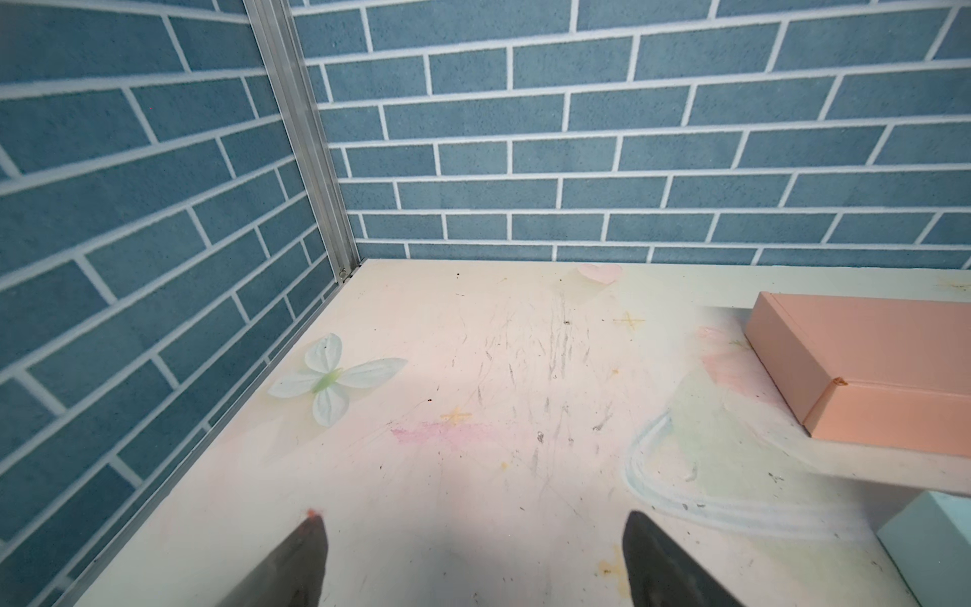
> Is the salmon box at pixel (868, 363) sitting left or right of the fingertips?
right
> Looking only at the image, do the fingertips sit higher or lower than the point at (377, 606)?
higher
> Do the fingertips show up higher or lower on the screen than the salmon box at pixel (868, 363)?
lower
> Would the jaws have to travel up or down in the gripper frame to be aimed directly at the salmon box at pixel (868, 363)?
down
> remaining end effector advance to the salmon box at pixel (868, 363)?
12.3 cm
